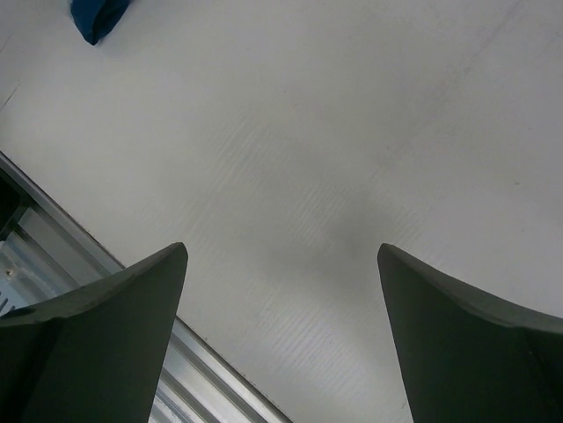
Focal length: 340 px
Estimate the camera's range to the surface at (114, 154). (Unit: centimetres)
I'd say 31.9 centimeters.
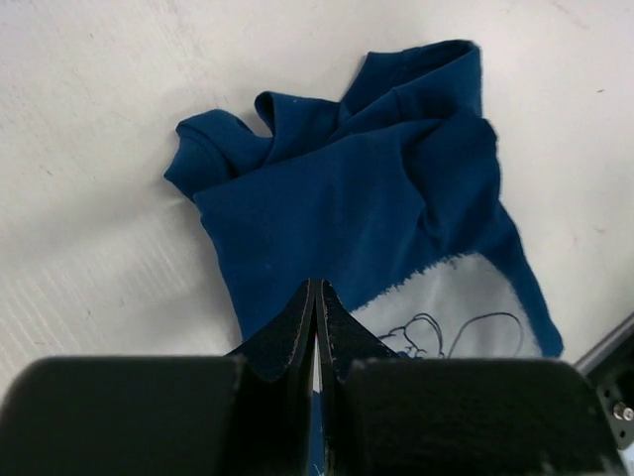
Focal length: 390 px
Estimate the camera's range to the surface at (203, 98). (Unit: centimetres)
I'd say 20.7 centimeters.
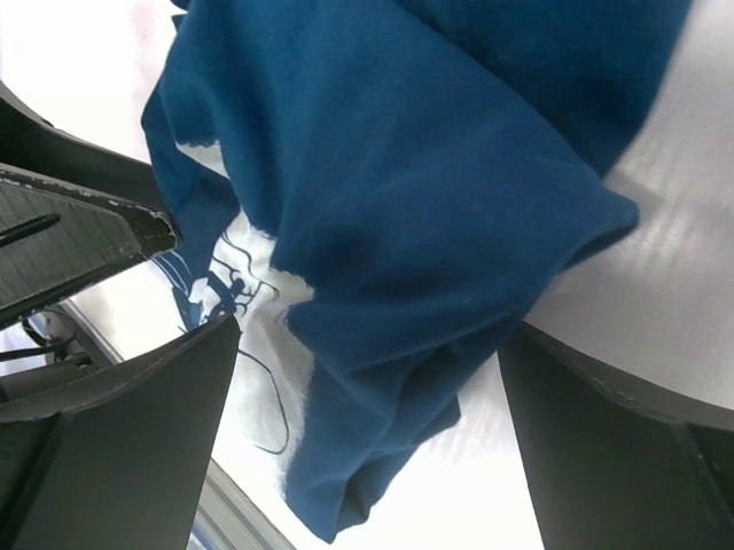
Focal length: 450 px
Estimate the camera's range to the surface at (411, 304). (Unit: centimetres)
I'd say 11.0 centimeters.
